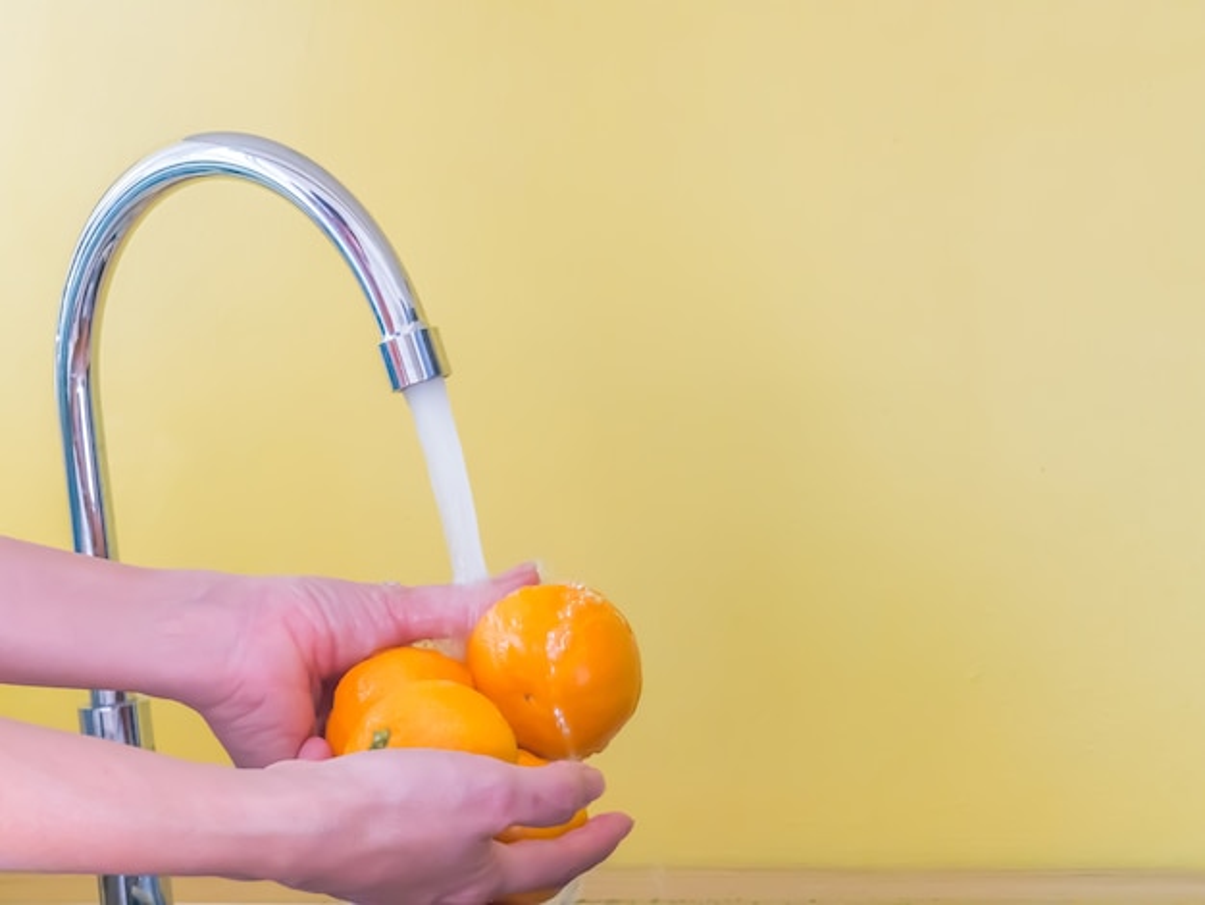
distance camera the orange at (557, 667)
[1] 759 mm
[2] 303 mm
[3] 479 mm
[1]
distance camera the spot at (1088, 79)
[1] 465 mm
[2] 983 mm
[2]
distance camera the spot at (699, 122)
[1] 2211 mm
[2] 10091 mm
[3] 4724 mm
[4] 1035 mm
[4]
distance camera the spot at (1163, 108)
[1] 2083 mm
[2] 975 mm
[2]
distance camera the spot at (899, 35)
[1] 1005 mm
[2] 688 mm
[1]
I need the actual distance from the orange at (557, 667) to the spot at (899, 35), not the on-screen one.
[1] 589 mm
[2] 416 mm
[2]
